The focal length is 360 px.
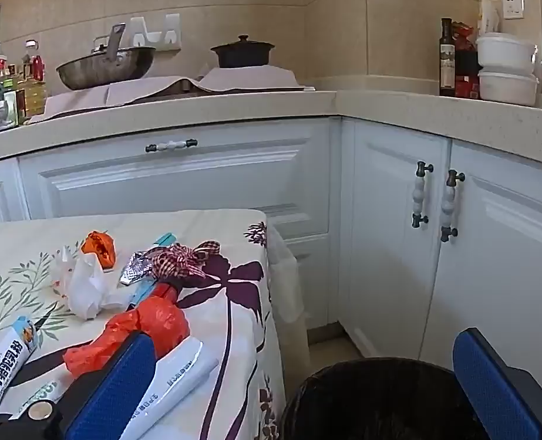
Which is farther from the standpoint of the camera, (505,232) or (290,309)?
(290,309)

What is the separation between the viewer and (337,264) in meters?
1.025

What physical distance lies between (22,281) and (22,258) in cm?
8.8

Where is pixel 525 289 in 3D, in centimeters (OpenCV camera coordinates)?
(33.9, 9.2, 39.3)

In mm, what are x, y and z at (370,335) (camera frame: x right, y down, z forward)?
(255, 298, 877)

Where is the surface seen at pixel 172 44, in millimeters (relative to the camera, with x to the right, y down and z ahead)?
(-363, -630, 1164)

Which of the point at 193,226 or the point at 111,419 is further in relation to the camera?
the point at 193,226

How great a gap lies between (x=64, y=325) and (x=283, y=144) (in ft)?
2.214

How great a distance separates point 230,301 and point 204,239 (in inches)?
6.23

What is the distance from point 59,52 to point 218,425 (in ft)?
4.595

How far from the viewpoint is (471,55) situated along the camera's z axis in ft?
2.729

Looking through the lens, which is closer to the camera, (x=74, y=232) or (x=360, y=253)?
(x=74, y=232)

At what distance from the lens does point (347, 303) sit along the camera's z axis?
3.298 ft

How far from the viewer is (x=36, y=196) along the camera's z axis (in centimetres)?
74.3

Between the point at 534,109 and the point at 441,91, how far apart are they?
2.127 feet

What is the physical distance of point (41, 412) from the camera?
0.064 meters

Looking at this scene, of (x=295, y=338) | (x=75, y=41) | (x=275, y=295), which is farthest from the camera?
(x=75, y=41)

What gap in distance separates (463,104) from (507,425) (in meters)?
0.474

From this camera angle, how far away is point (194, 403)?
0.686 ft

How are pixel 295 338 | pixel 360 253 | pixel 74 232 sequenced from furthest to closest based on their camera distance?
pixel 360 253 → pixel 295 338 → pixel 74 232

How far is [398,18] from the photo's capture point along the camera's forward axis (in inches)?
34.61

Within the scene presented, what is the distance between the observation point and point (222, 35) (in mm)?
1234

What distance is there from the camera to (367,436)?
1.482ft
